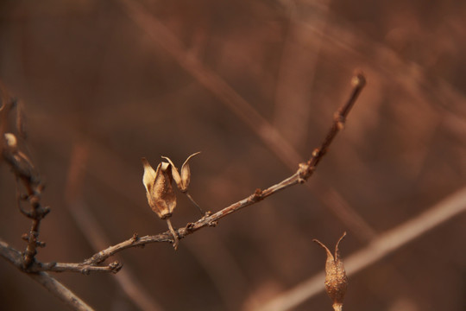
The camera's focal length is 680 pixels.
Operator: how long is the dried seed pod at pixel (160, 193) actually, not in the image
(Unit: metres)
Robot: Roughly 0.019 m.
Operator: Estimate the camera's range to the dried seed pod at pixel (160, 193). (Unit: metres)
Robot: Roughly 0.135 m.
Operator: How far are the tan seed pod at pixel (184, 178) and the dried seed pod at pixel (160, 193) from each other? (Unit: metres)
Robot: Roughly 0.006 m.
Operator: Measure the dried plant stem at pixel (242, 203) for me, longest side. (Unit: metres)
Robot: Roughly 0.070 m.
